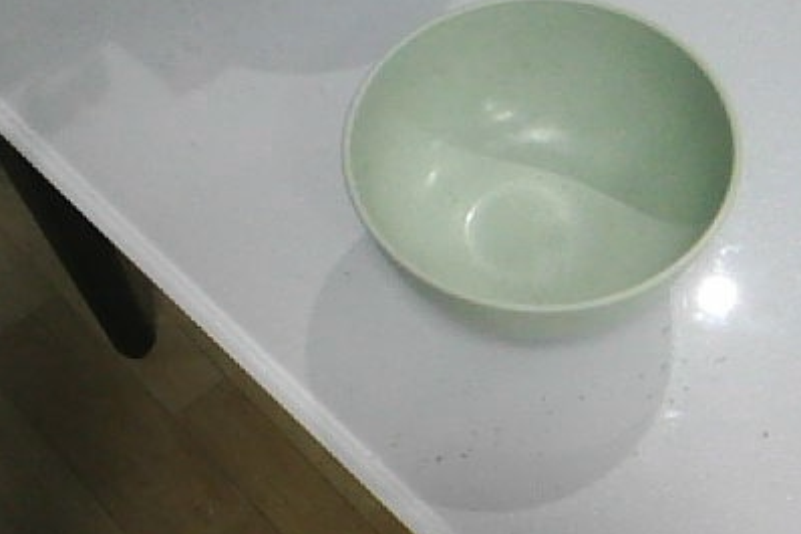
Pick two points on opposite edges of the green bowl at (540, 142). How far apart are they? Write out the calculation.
Physical size ≈ 12.8 cm
Edge pixels: (345, 155), (733, 155)
Apparent size = 733 - 345 = 388 px
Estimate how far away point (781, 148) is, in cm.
40.3
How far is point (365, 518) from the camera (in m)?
1.167
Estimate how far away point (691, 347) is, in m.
0.364
